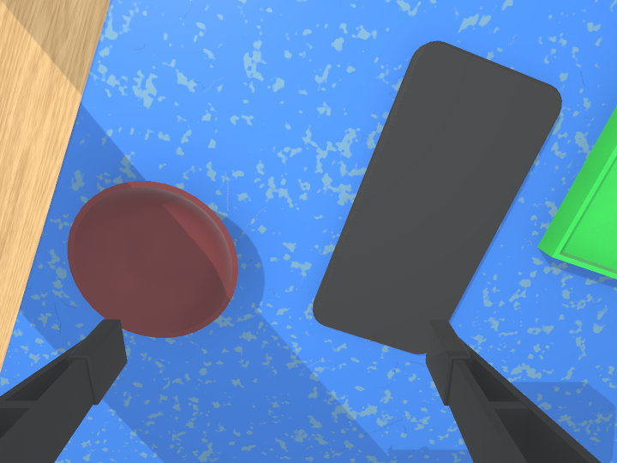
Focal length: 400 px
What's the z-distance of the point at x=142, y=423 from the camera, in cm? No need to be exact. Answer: 27 cm
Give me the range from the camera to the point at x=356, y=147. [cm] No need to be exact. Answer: 21 cm
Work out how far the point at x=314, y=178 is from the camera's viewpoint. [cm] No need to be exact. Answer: 21 cm
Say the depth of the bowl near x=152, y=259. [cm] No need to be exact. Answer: 23 cm
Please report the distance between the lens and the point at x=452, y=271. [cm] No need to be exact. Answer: 22 cm
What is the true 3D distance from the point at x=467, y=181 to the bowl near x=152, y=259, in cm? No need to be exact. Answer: 17 cm
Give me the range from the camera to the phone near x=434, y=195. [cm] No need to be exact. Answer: 21 cm
